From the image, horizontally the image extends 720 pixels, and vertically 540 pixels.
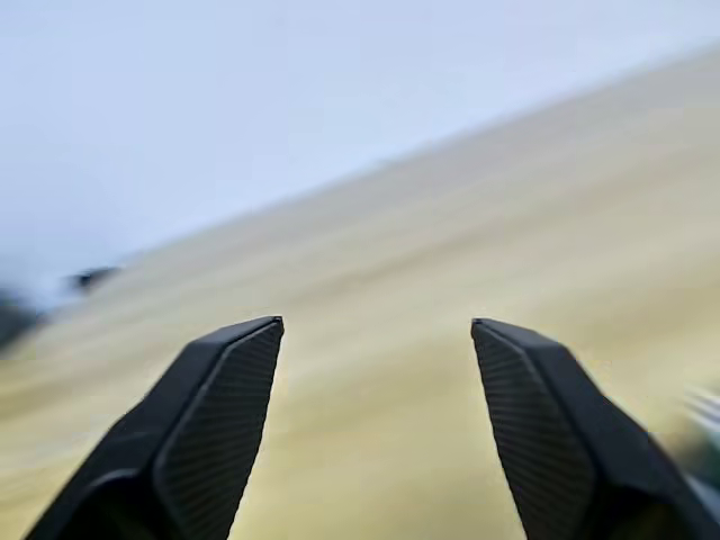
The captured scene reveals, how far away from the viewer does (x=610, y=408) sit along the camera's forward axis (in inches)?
2.19

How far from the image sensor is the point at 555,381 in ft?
0.201

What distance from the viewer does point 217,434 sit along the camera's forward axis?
0.213ft

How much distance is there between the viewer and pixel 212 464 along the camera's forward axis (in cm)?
6.3

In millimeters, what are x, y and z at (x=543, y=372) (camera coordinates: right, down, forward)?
(34, 15, 64)

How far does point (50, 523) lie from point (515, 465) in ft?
0.264

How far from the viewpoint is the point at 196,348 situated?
72mm

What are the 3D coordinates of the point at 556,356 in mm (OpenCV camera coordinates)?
(38, 13, 68)

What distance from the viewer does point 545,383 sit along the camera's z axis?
6.2 centimetres

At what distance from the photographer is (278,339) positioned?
0.325 feet

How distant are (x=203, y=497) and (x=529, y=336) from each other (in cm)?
7.2

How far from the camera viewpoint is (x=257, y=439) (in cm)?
8.4

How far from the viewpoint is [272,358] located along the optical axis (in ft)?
0.313

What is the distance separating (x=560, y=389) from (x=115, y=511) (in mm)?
73

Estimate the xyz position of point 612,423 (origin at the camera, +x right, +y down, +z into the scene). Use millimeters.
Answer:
(38, 20, 53)
